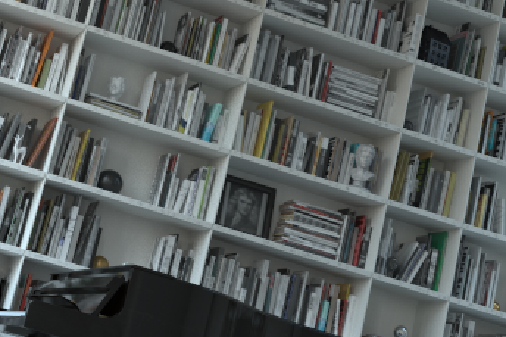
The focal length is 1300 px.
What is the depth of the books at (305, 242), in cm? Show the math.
Endpoints: (272, 238), (337, 247)
Physical size ≈ 32.8 cm
Size in pixels = sqrt((337 - 272)^2 + (247 - 238)^2) = 66 px
Distance = focal length * physical size / size in pixels = 1300 * 32.8 / 66 = 646.1 cm
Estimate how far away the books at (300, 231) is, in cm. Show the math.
Endpoints: (273, 231), (340, 236)
Physical size ≈ 33.3 cm
Size in pixels = sqrt((340 - 273)^2 + (236 - 231)^2) = 67 px
Distance = focal length * physical size / size in pixels = 1300 * 33.3 / 67 = 646.1 cm
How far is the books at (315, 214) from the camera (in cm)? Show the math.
Endpoints: (279, 206), (344, 217)
Physical size ≈ 32.9 cm
Size in pixels = sqrt((344 - 279)^2 + (217 - 206)^2) = 66 px
Distance = focal length * physical size / size in pixels = 1300 * 32.9 / 66 = 648.0 cm
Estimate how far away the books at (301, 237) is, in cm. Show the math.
Endpoints: (274, 232), (335, 247)
Physical size ≈ 31.5 cm
Size in pixels = sqrt((335 - 274)^2 + (247 - 232)^2) = 63 px
Distance = focal length * physical size / size in pixels = 1300 * 31.5 / 63 = 650.0 cm
